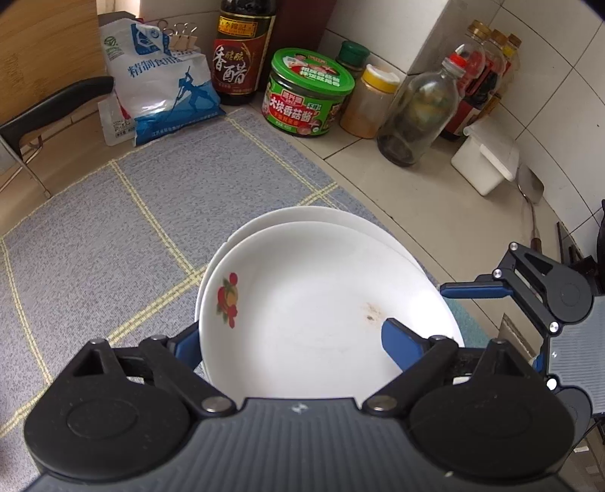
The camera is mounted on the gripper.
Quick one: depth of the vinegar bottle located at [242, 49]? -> Around 0.257m.
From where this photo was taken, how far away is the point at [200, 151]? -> Around 0.268m.
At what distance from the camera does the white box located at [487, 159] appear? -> Around 0.346m.
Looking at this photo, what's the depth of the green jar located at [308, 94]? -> Around 0.275m.
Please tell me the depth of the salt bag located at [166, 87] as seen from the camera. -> Around 0.234m.
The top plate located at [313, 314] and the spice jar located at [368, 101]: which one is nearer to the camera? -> The top plate.
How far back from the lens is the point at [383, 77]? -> Around 0.291m.
